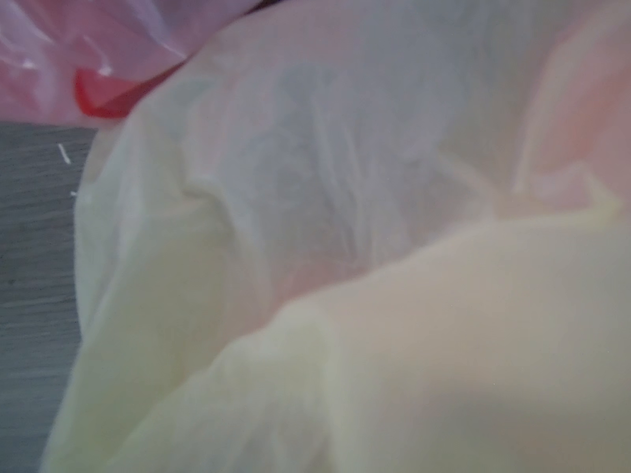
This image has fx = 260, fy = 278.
How much distance separates the camera from the surface at column 56, row 386? I need it in mm. Roughly is fine. Answer in a sentence.
Answer: The distance between the camera and the surface at column 56, row 386 comes out to 156 mm.
What distance is the surface at column 48, row 58 from the camera at? I need it in mm. Roughly is fine. Answer in a sentence.
Answer: From the lens, the surface at column 48, row 58 is about 72 mm away.
i need the depth for the surface at column 40, row 412
I need it in mm. Roughly is fine. Answer in a sentence.
Answer: The range from the camera to the surface at column 40, row 412 is 160 mm.
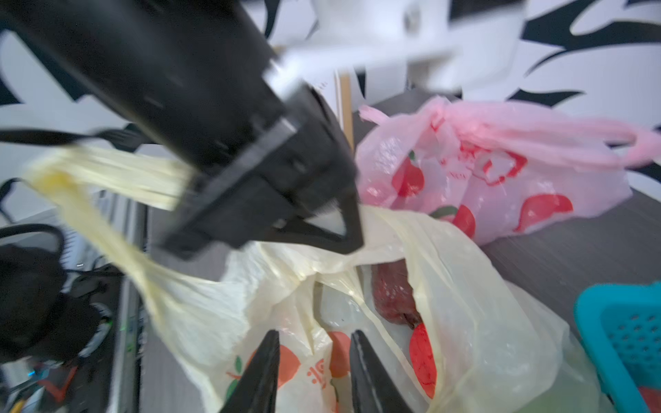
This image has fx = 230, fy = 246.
How much distance separates the camera from the surface at column 495, row 113? I need it in mm. Roughly is fine. Answer in a sentence.
Answer: The distance between the camera and the surface at column 495, row 113 comes out to 233 mm.
What distance is the surface at column 65, row 314 from the camera at? I need it in mm. Roughly is fine. Answer in a sentence.
Answer: From the lens, the surface at column 65, row 314 is about 267 mm away.
i need the depth for the surface at column 76, row 360
I need it in mm. Roughly is fine. Answer in a sentence.
Answer: The range from the camera to the surface at column 76, row 360 is 284 mm.
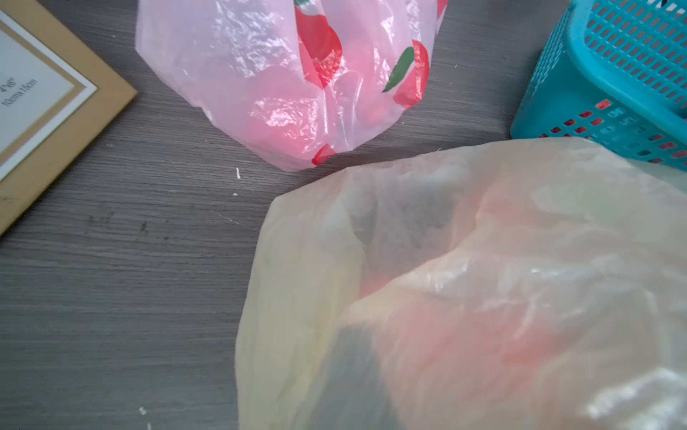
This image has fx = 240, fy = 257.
How much distance separates the camera from the surface at column 316, row 74? I need it in mm. Roughly is fine. Answer in a sentence.
Answer: The distance between the camera and the surface at column 316, row 74 comes out to 147 mm.
What distance is the surface at column 72, row 124 from the camera at? I need it in mm. Roughly is fine. Answer in a sentence.
Answer: From the lens, the surface at column 72, row 124 is about 176 mm away.
i need the depth for the surface at column 360, row 345
I need it in mm. Roughly is fine. Answer in a sentence.
Answer: The range from the camera to the surface at column 360, row 345 is 86 mm.
